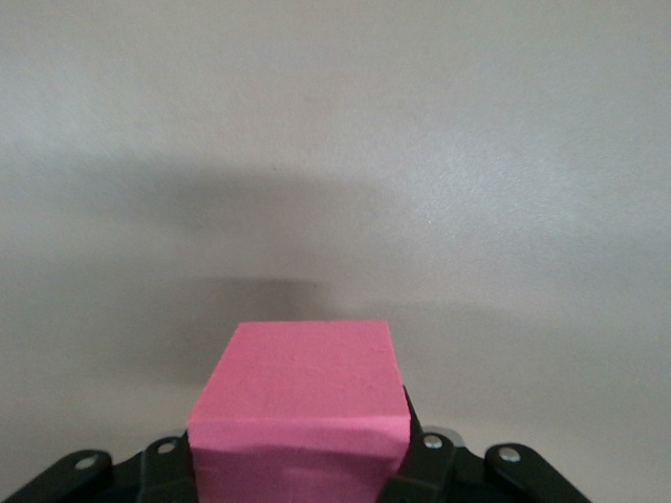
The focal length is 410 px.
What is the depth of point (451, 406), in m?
0.258
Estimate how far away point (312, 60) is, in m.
0.225
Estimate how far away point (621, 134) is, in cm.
22.8
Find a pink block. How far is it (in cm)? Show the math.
Pixel: (299, 419)
Edges: (192, 411), (408, 411)
Size in the image = 408 - 192 = 216 px
Actual size ≈ 5.9 cm
Distance = focal length · actual size / size in the image = 410 · 5.9 / 216 = 11.2 cm
